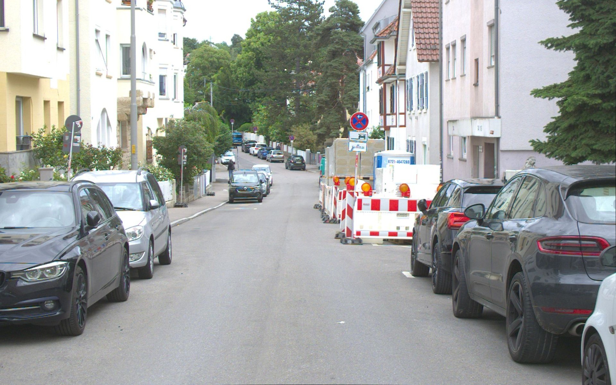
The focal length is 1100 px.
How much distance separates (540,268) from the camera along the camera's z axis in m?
8.49

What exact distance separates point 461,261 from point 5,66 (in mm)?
20615

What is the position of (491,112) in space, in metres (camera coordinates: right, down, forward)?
(5.65, -2.30, 33.44)

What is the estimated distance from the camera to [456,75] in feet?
136

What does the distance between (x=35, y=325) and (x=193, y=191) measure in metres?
45.9

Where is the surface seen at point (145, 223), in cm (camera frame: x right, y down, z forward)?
(-228, 50, 1564)

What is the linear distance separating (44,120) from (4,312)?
23934 mm

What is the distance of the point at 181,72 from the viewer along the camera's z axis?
6154 centimetres

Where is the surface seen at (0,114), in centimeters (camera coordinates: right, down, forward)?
(-827, -200, 2971)

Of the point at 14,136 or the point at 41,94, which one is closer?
the point at 14,136

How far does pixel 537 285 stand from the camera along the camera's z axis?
28.2ft

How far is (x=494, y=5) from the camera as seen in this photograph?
108 ft

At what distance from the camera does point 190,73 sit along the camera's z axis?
66836 millimetres

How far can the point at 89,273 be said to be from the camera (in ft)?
34.6

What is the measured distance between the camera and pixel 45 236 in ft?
34.5

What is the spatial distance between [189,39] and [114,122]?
22.6 m

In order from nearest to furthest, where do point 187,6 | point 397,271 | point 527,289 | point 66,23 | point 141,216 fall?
point 527,289
point 141,216
point 397,271
point 66,23
point 187,6

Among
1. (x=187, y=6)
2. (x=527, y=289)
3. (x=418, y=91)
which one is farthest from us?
(x=187, y=6)

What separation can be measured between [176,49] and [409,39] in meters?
13.9

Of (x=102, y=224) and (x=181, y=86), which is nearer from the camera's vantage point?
(x=102, y=224)

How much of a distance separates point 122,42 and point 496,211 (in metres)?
37.5

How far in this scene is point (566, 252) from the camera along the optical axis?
27.4 feet

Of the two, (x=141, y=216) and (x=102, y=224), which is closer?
(x=102, y=224)
